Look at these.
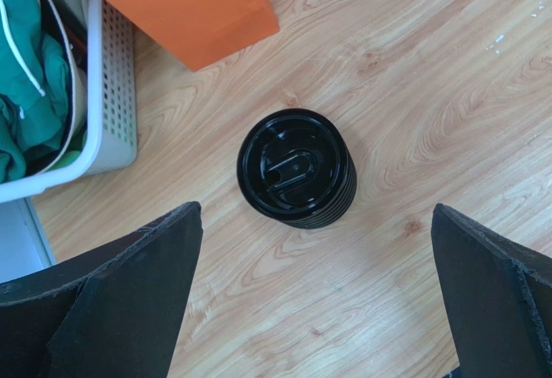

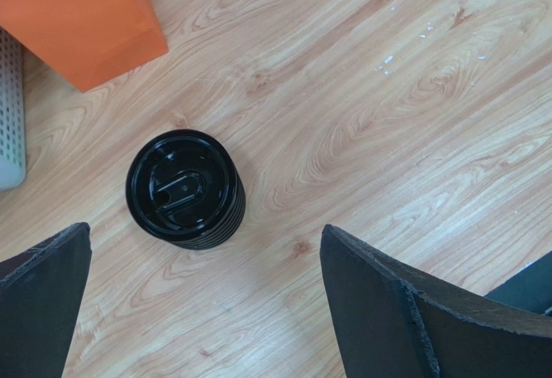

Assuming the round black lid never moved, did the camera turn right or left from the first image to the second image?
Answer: Right
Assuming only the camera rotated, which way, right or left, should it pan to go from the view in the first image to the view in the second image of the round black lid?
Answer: Right
